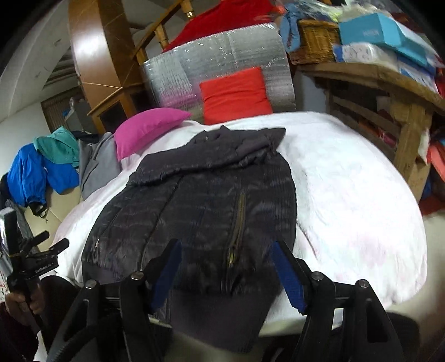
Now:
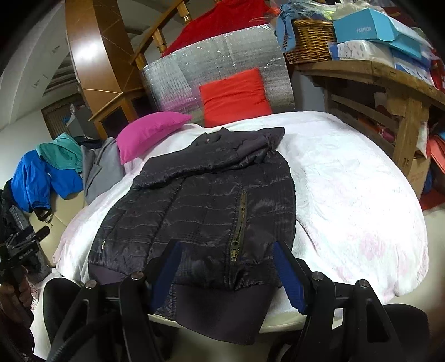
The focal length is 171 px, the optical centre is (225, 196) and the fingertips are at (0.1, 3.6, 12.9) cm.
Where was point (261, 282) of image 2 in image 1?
[260, 289]
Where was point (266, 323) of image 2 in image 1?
[264, 329]
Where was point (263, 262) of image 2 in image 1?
[262, 269]
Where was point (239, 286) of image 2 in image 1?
[237, 292]
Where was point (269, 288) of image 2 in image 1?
[268, 295]
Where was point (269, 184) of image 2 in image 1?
[270, 186]
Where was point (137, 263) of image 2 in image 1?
[131, 263]
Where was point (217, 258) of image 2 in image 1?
[213, 262]
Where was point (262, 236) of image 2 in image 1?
[261, 240]
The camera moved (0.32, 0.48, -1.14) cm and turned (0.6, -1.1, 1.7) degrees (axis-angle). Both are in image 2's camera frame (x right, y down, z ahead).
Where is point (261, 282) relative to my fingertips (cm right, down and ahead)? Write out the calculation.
Same point in image 1: (260, 289)
Lens distortion: too large to triangulate
Estimated depth ≈ 18.5 cm
Right of the camera ≈ 4.4 cm
Down from the camera ≈ 10.4 cm
From the fingertips = (right, down, depth) - fingertips = (4.4, 10.4, 18.5) - (0.1, 3.6, 12.9) = (4.3, 6.8, 5.6) cm
Is that point where the fingertips would close? no
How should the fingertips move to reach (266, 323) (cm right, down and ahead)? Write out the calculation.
Same point in image 1: (264, 329)
Lens distortion: too large to triangulate
Estimated depth ≈ 17.1 cm
Right of the camera ≈ 5.3 cm
Down from the camera ≈ 16.4 cm
From the fingertips = (right, down, depth) - fingertips = (5.3, 16.4, 17.1) - (0.1, 3.6, 12.9) = (5.2, 12.8, 4.2) cm
Is that point where the fingertips would close? no
